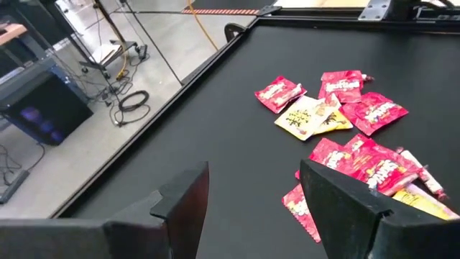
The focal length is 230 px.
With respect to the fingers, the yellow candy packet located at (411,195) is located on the right.
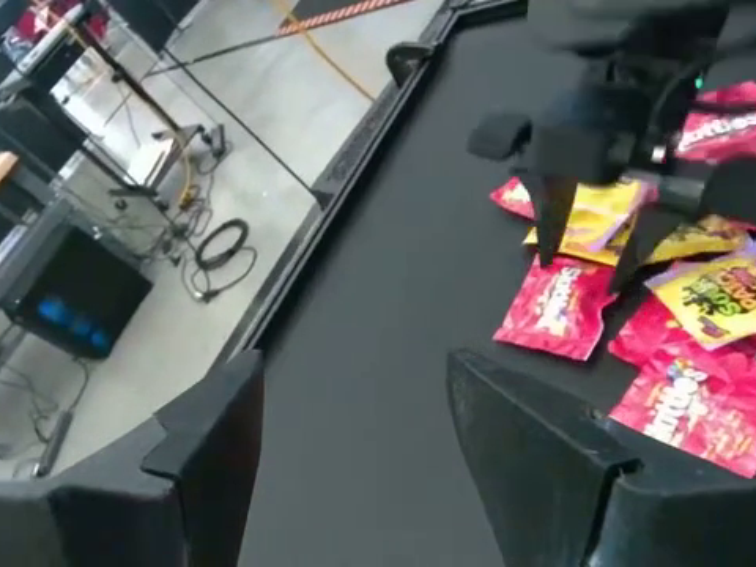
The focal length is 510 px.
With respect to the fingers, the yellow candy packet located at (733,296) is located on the right.
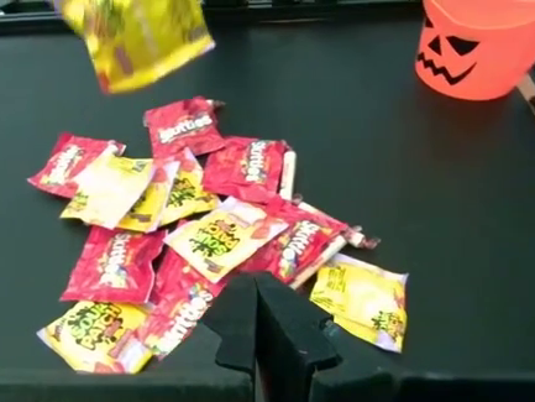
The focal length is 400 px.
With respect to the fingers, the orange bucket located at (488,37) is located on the right.
